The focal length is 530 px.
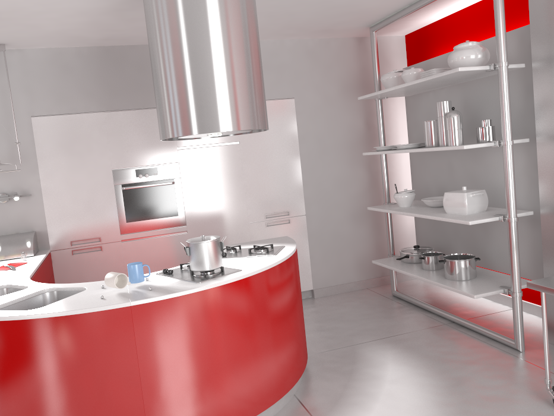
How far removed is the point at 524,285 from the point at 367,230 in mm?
2021

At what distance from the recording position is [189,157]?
16.2 feet

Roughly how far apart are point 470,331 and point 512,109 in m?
1.70

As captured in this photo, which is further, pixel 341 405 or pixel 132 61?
pixel 132 61

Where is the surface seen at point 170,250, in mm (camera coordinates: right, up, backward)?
(-999, -397, -4931)

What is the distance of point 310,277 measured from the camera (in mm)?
5380

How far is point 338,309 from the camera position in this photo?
4.95 m

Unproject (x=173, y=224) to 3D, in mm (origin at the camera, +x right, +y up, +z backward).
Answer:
(-971, -158, -4923)

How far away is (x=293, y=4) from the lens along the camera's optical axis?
155 inches

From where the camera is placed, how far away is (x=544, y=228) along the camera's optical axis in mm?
3585

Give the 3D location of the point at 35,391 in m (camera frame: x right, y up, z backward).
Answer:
(-1.14, -0.87, -2.50)

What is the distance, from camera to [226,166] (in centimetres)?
504

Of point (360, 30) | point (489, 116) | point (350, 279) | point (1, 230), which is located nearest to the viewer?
point (489, 116)

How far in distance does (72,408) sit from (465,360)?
247 cm

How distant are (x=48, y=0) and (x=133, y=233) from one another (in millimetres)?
2171

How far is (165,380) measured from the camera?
2585 millimetres

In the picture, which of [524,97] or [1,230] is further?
[1,230]

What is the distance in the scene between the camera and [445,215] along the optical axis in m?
3.91

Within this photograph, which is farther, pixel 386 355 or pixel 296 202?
pixel 296 202

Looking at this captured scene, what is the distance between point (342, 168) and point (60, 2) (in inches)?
120

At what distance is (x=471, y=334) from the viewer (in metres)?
3.99

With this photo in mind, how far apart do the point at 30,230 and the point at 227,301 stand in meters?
2.61

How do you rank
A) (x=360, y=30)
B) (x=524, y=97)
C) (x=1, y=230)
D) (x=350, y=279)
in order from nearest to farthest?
(x=524, y=97) < (x=1, y=230) < (x=360, y=30) < (x=350, y=279)
